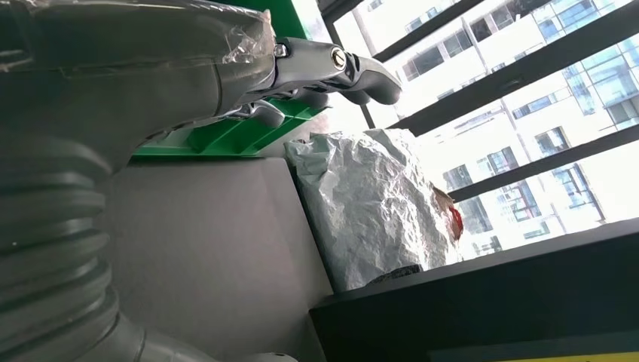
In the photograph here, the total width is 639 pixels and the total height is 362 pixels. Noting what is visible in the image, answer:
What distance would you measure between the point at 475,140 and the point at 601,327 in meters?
2.631

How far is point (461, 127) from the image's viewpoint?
2.598 metres

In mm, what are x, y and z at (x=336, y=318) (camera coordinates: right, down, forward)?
(12, 112, 268)

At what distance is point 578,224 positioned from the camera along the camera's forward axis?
222.9 centimetres

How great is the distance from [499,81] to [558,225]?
3.677 ft

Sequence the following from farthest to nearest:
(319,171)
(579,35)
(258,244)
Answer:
(579,35) → (319,171) → (258,244)

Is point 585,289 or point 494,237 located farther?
point 494,237

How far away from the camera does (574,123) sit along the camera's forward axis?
86.40 inches

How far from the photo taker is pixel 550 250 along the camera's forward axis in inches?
7.54

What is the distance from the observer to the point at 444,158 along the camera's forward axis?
8.855ft

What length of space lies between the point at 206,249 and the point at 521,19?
2817 mm

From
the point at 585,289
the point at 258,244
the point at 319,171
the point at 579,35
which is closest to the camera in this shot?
the point at 585,289

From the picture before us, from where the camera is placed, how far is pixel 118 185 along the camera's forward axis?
18.3 centimetres

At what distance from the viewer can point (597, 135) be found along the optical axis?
213.6 cm

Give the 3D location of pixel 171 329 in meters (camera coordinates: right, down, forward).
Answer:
(-0.083, 0.080, 0.176)

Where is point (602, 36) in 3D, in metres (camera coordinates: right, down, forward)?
(1.762, -0.921, 2.012)

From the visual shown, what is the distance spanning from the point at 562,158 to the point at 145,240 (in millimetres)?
2742

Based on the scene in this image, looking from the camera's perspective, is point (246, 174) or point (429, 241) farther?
point (429, 241)

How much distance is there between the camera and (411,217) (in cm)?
41.0

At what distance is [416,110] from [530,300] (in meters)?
2.730

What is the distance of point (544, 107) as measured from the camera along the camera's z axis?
7.476ft

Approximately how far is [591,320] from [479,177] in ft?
8.624

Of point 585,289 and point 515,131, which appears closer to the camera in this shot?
point 585,289
